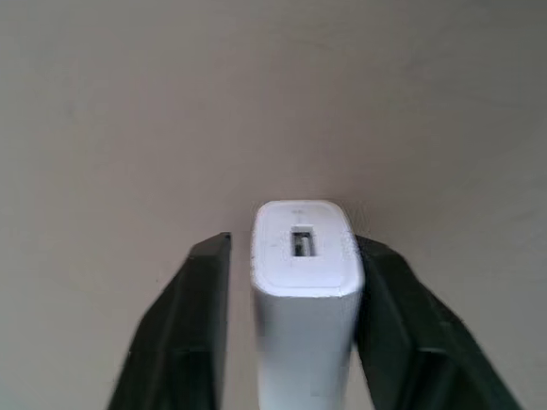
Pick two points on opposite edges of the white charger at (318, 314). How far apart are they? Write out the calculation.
Physical size ≈ 2.2 cm
Opposite edges: (256, 314), (356, 314)
Size in pixels = 356 − 256 = 100 px
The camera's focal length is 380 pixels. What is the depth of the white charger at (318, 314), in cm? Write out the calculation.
Distance = focal length × physical size / size in pixels = 380 × 2.2 / 100 = 8.4 cm
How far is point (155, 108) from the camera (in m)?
0.102
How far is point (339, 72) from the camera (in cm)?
9.1
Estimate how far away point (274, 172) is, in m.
0.105
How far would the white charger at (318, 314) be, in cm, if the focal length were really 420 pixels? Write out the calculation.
Distance = focal length × physical size / size in pixels = 420 × 2.2 / 100 = 9.2 cm
